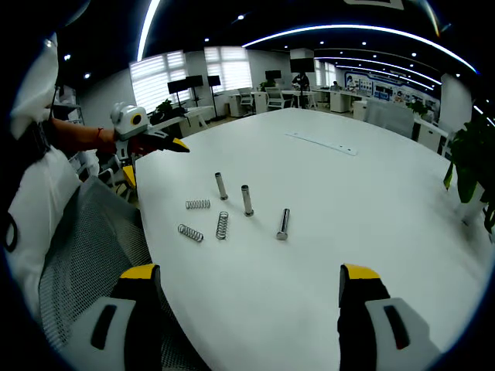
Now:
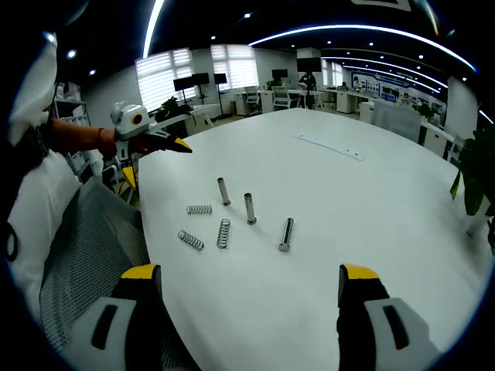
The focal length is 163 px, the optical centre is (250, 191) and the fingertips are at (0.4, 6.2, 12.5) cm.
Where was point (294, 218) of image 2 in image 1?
[290, 209]
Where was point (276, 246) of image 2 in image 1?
[274, 236]
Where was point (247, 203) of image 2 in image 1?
[245, 195]
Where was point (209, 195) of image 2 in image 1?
[207, 190]
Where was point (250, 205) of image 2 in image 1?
[248, 198]
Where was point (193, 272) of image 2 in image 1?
[193, 263]
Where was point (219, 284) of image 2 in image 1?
[219, 274]
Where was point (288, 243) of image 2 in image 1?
[285, 232]
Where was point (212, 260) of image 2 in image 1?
[211, 252]
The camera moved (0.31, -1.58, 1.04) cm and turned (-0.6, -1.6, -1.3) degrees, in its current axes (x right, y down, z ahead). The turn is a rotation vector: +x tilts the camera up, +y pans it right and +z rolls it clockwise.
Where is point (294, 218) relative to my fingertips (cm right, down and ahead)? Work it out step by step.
Match in image 1: (290, 209)
Lens distortion: small
Without the rotation = (290, 209) rotated by (0.6, 1.6, 1.3) degrees = (294, 208)
Shift in y = 208 - 218 = -10 px
Pixels from centre = 208 - 191 = 17 px
Depth = (focal length × move down - pixels from centre × move ahead) / shift = (163 × (-1.58) - 17 × 1.04) / (-10) = (-257.54 - 17.68) / (-10) = -275.22 / (-10) = 27.5 cm
Right of the camera ≈ 7.8 cm
Down from the camera ≈ 4.8 cm
From the fingertips = (right, down, depth) - fingertips = (7.8, 4.8, 27.5) - (0.4, 6.2, 12.5) = (7.4, -1.4, 15.0) cm
Between the fingers? no
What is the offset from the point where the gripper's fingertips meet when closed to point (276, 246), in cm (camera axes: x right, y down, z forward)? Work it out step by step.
Match in image 1: (274, 236)
Lens distortion: too large to triangulate
Estimated depth ≈ 23.6 cm
Right of the camera ≈ 4.0 cm
Down from the camera ≈ 8.5 cm
From the fingertips = (right, down, depth) - fingertips = (4.0, 8.5, 23.6) - (0.4, 6.2, 12.5) = (3.6, 2.3, 11.1) cm
Between the fingers? no
